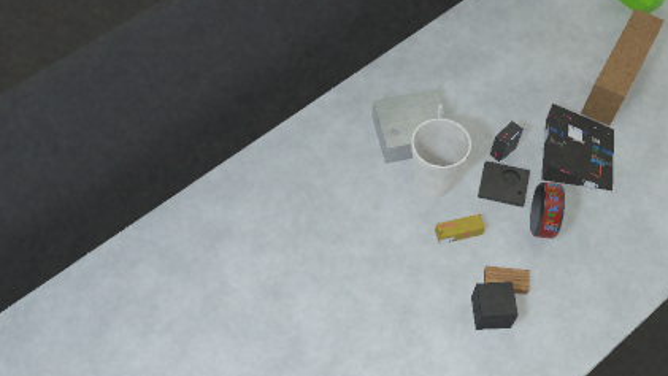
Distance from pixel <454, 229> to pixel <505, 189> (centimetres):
12 cm
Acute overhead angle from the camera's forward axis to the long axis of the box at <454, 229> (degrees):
77°
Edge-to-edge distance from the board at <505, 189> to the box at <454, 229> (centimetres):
4 cm
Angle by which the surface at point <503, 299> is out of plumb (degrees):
90°
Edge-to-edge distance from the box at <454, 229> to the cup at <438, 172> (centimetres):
5 cm
